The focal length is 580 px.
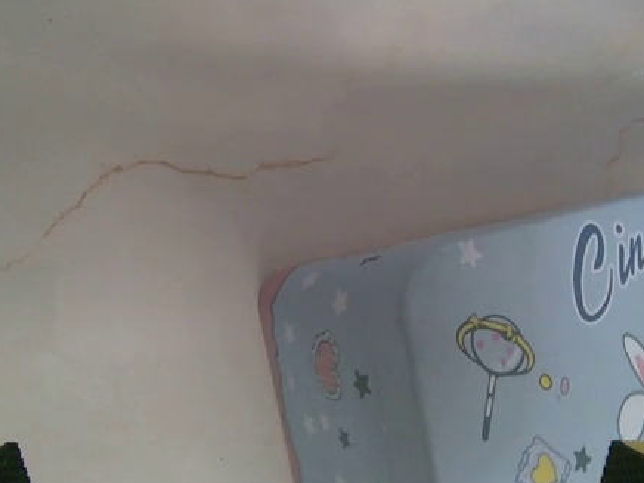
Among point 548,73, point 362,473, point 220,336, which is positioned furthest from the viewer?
point 548,73

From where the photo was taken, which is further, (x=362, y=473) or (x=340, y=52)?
(x=340, y=52)

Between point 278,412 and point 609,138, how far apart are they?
7.89 inches

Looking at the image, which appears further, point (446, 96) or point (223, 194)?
point (446, 96)

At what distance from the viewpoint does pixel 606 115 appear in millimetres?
272

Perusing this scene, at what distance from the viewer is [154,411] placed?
15.9cm

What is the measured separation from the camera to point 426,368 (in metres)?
0.113

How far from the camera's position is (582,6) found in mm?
270

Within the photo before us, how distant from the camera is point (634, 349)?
146 millimetres

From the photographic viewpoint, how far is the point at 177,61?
17.2cm

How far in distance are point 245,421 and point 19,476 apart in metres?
0.087

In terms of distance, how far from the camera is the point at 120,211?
0.159 meters

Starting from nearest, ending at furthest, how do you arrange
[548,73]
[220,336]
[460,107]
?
1. [220,336]
2. [460,107]
3. [548,73]

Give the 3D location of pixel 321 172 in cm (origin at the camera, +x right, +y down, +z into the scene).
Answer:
(0.0, -2.3, 19.3)

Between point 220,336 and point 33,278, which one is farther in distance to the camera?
point 220,336

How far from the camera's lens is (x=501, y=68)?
0.240 metres

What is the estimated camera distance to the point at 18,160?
0.148 m

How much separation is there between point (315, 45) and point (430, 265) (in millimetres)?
110

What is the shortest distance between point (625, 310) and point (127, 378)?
130mm

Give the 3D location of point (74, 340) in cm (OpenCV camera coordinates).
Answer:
(-6.6, 2.6, 15.0)

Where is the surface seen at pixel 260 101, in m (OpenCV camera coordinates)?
(-0.020, -0.044, 0.184)

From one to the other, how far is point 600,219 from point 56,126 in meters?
0.141

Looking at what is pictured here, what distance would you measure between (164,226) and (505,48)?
0.162 m
